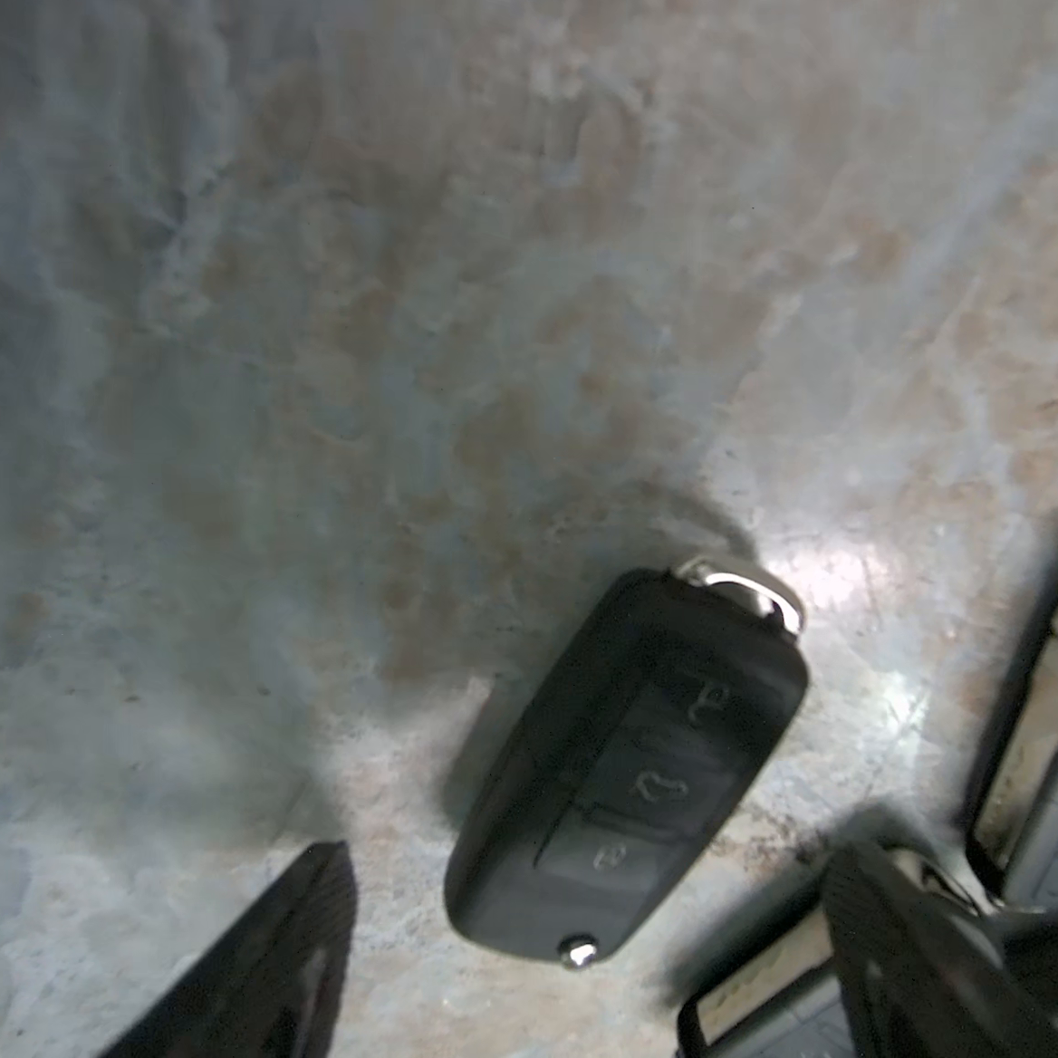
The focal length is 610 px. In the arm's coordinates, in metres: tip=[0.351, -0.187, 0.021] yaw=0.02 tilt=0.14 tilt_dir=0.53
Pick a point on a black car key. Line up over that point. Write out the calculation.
Black car key: pixel (626, 769)
Spot straight below the gripper: (587, 867)
Error right in the image ≈ 0.005 m
Error up in the image ≈ 0.021 m
Image right, in the arm's axes = (cos(yaw), sin(yaw)) = (cos(0.02), sin(0.02)) = (1.000, 0.020)
Image up, in the arm's axes = (-sin(yaw), cos(yaw)) = (-0.020, 1.000)
Move = error right · image right + error up · image up = 0.005 · (1.000, 0.020) + 0.021 · (-0.020, 1.000) = (0.005, 0.021) m
Target = tip + move = (0.351, -0.187) + (0.005, 0.021) = (0.356, -0.166) m
Distance to move = √(0.005² + 0.021²) = 0.022 m
Already lined up (within 0.02 m)? 0.022 ≥ 0.02, so no
